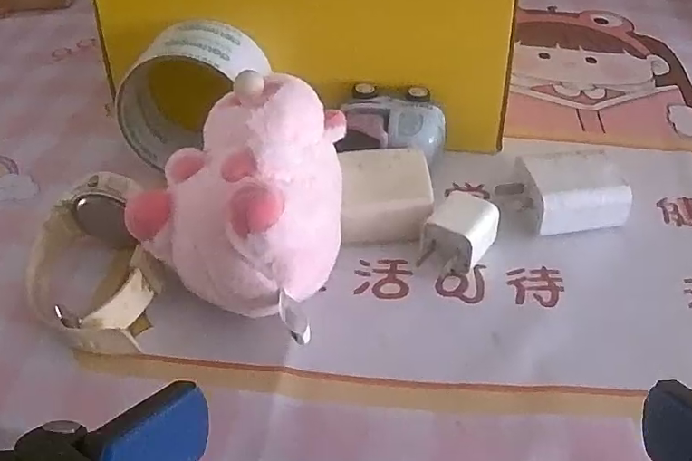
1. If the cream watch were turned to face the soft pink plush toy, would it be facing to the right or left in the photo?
Right.
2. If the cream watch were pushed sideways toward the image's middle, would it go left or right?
Right.
